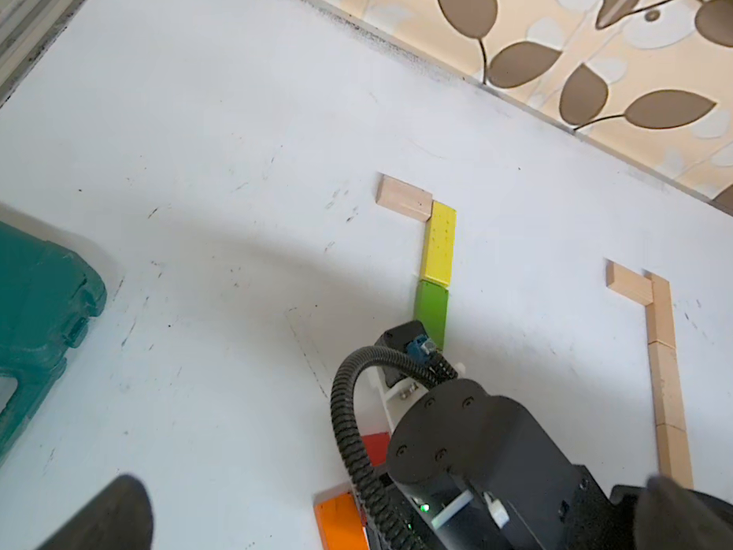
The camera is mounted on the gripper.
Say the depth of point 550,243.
The z-distance from the camera to point 550,243 is 62.2 cm.
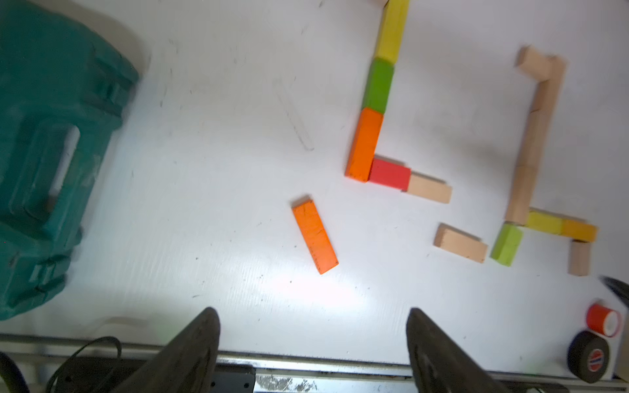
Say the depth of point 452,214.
The z-distance from the camera to point 452,214 is 34.2 cm.
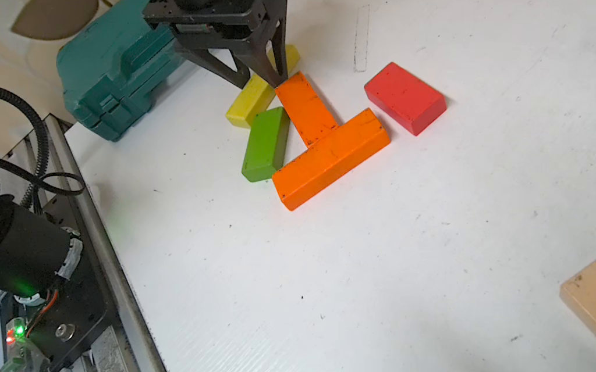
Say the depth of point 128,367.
The z-distance from the camera to point 128,367 is 28.7 cm.
